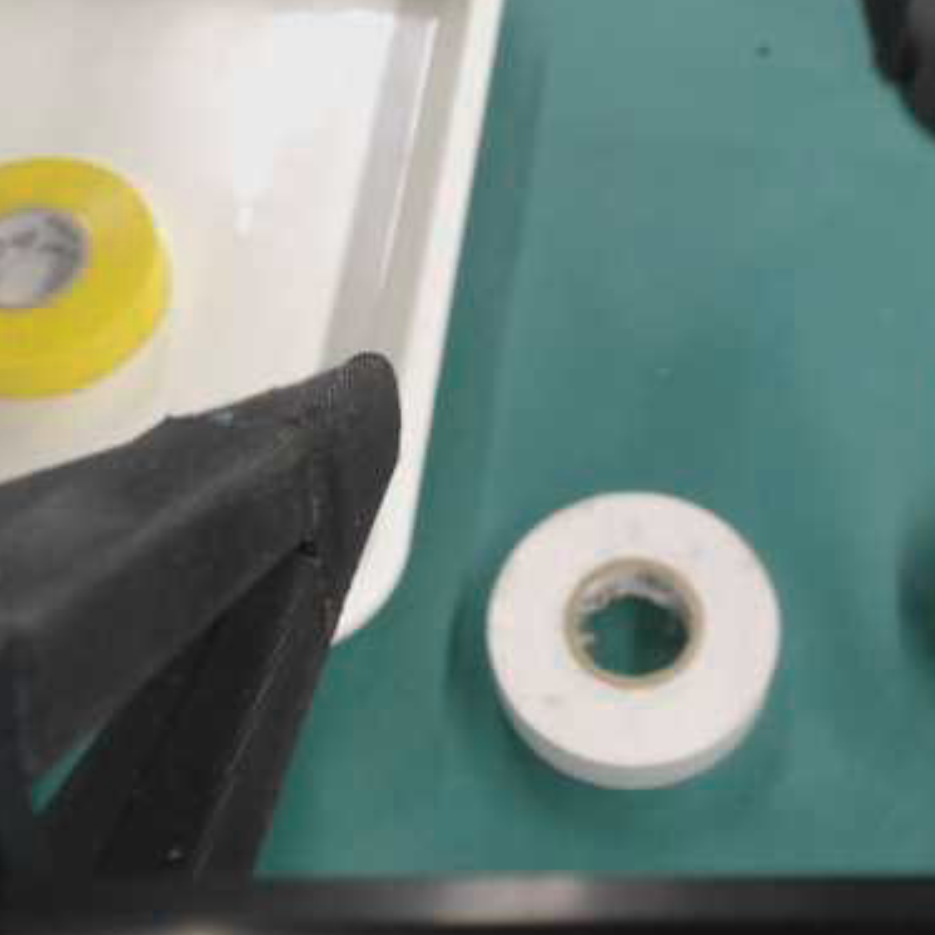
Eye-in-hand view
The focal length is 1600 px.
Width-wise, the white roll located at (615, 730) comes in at 7.5 cm.
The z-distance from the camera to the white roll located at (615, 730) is 40.0 cm.
